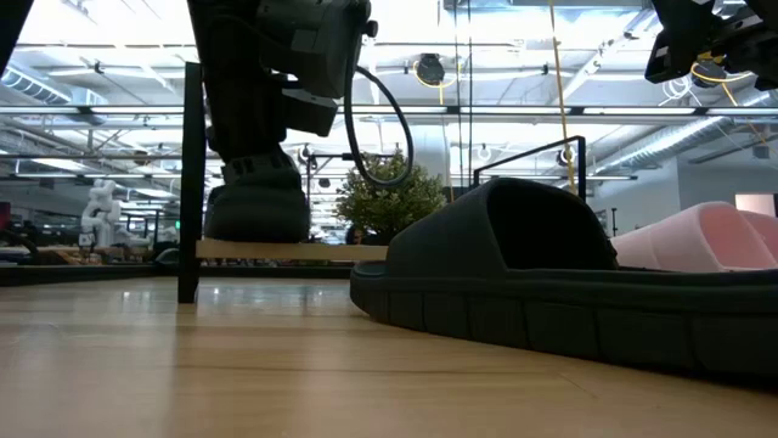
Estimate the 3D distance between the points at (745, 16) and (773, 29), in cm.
6.2
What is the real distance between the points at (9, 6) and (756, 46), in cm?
67.4
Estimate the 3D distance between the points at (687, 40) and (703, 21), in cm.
2.7
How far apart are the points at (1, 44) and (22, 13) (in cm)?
3.6
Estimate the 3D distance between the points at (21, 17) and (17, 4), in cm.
1.2
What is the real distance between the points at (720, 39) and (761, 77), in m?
0.055
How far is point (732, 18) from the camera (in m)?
0.352
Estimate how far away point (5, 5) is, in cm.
36.9
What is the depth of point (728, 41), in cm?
34.8
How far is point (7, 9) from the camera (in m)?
0.372
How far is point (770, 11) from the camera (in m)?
0.285
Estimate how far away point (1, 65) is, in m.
0.382
